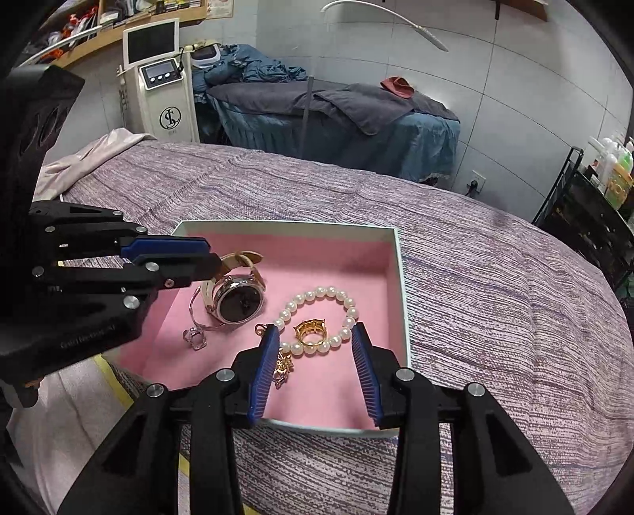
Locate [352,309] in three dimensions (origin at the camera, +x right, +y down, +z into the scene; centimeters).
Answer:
(2.7, 3.3, 18.3)

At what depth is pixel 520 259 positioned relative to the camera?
0.712 ft

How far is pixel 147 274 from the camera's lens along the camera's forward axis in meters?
0.093

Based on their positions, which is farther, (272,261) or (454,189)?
(454,189)

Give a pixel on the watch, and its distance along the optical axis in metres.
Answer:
[238, 301], 0.175 metres

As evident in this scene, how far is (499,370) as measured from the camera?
0.140 m

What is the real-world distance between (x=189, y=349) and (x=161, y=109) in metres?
1.392

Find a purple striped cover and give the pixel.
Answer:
[495, 285]

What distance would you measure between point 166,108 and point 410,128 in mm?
1233

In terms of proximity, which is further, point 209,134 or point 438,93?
point 209,134

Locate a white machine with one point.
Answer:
(163, 79)

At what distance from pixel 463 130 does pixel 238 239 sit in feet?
4.113

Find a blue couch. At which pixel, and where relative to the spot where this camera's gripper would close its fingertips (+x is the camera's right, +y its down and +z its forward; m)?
[337,119], offset (0.063, -0.496, 0.527)

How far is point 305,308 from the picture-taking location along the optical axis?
0.643 ft

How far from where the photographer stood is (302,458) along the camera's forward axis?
0.117 metres

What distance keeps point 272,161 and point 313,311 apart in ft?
0.981

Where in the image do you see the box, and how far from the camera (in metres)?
(400, 285), 0.147 metres

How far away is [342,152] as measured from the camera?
0.740 meters

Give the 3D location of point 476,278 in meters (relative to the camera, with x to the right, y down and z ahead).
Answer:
(0.158, 0.011, 0.205)

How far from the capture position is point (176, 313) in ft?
0.627

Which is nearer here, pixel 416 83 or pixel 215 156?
pixel 215 156

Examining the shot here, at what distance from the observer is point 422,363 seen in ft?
0.514
